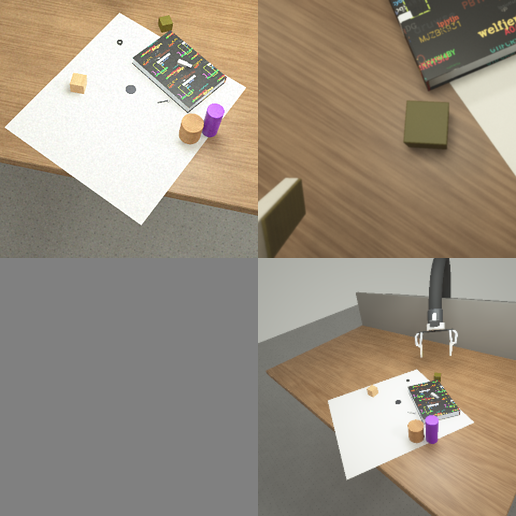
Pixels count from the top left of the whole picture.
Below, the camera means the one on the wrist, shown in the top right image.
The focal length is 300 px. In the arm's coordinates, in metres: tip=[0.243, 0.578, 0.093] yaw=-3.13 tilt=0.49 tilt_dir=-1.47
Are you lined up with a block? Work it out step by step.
Block: at (426, 124)
Going straight down, the gripper lands at: (439, 193)
Gap right in the picture ~ -0.008 m
Gap up in the picture ~ 0.043 m
Picture right, in the arm's axes = (cos(yaw), sin(yaw)) = (cos(-3.13), sin(-3.13)) = (-1.000, -0.012)
Picture up, in the arm's axes = (-sin(yaw), cos(yaw)) = (0.012, -1.000)
Move = gap right * picture right + gap up * picture up = -0.008 * (-1.000, -0.012) + 0.043 * (0.012, -1.000) = (0.009, -0.043) m
Target = tip + move = (0.243, 0.578) + (0.009, -0.043) = (0.252, 0.535) m
Length of the move = sqrt(0.009**2 + (-0.043)**2) = 0.044 m
Lined up (within 0.02 m)? 0.044 >= 0.02, so no
